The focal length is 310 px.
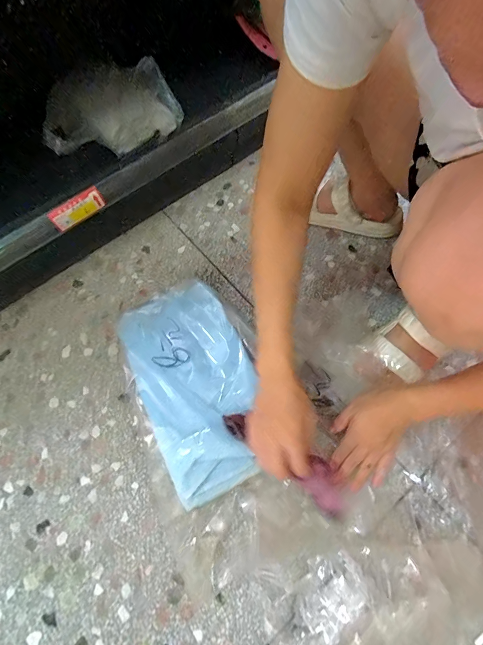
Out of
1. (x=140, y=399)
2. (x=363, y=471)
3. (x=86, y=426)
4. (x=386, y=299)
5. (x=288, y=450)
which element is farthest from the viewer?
(x=386, y=299)

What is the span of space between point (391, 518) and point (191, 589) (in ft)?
1.038

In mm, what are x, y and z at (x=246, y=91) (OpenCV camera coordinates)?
(10, -463, 629)

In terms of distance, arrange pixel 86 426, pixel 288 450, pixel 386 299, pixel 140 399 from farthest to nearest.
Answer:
pixel 386 299 → pixel 86 426 → pixel 140 399 → pixel 288 450

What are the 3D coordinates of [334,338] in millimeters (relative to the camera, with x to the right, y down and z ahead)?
(176, 31, 592)

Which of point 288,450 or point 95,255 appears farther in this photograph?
point 95,255

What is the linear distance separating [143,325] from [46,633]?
469mm

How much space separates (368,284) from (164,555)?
59.7 centimetres

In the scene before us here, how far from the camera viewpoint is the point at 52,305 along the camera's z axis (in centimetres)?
65.6

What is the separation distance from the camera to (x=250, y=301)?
2.071ft

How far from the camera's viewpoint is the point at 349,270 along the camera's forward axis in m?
0.653

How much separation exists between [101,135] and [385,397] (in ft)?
2.089

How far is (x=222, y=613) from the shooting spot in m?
0.450

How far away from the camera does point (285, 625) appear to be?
1.427ft

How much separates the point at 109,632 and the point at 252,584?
0.217m

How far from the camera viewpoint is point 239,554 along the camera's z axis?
0.452 metres

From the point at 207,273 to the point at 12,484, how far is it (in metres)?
0.508

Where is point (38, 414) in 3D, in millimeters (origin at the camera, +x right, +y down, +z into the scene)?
(-372, 169, 570)

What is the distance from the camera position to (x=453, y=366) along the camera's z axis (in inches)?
22.23

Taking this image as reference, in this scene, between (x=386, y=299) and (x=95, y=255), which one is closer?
(x=386, y=299)

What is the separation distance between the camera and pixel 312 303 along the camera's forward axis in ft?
2.041

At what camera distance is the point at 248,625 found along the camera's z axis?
44.3 centimetres
